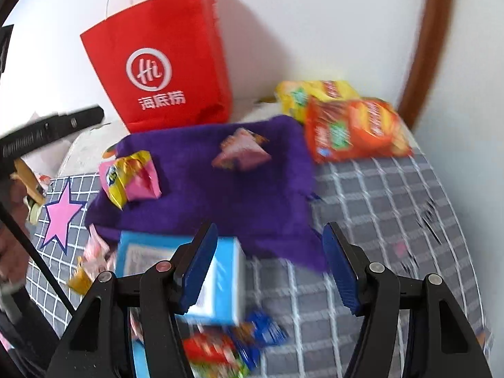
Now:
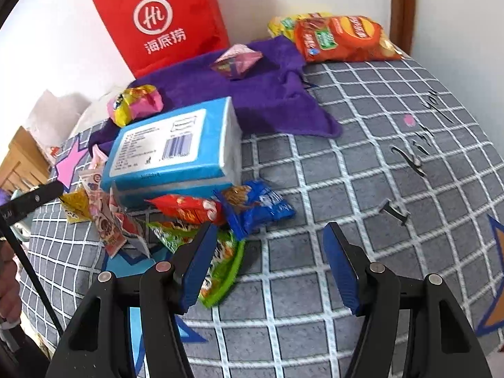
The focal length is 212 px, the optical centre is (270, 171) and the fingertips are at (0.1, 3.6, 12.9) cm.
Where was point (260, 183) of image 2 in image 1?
[263, 319]
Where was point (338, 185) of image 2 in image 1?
[325, 320]
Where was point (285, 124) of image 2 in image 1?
[287, 255]
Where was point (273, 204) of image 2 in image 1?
[272, 336]
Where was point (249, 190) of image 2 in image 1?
[254, 327]
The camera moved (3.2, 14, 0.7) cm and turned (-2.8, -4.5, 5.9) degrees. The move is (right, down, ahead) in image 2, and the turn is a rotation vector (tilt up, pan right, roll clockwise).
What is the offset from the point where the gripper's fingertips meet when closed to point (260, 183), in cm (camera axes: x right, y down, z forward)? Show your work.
Match in image 1: (263, 319)
Lens distortion: too large to triangulate
Depth ≈ 19.0 cm
Right of the camera = (x − centre x) × depth ÷ focal length = (260 − 270) × 19.0 ÷ 212 = -0.9 cm
Down from the camera = (y − centre y) × depth ÷ focal length = (183 − 171) × 19.0 ÷ 212 = 1.1 cm
From the fingertips = (right, down, depth) − fingertips = (-0.9, 1.1, 19.0) − (0.1, 3.6, 12.9) = (-1.0, -2.5, 6.1) cm
If I closed now, would that point be between the fingertips? no
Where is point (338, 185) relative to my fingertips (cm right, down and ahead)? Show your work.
Match in image 1: (325, 320)
Lens distortion: too large to triangulate
Depth ≈ 19.1 cm
Right of the camera ≈ 6.4 cm
Down from the camera ≈ 1.4 cm
From the fingertips = (right, down, depth) − fingertips = (6.4, 1.4, 19.1) − (0.1, 3.6, 12.9) = (6.3, -2.2, 6.2) cm
If I closed now, would that point be between the fingertips? no
